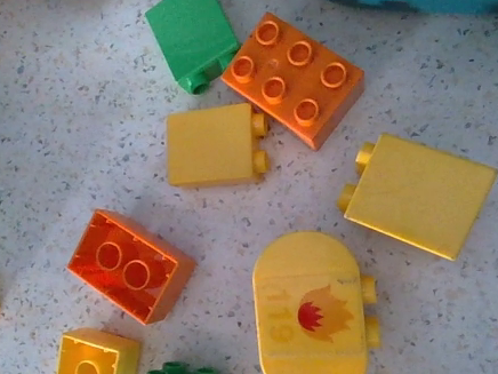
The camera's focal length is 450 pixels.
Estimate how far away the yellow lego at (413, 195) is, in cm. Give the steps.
Real size ~ 3.1 cm
Endpoints: (397, 237), (433, 148)
Size in the image = sqrt((433 - 397)**2 + (237 - 148)**2) = 96 px
Distance from the camera = focal length * real size / size in the image = 450 * 3.1 / 96 = 14.5 cm
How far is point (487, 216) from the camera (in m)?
0.17
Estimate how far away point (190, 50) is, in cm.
19.4
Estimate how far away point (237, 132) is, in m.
0.19
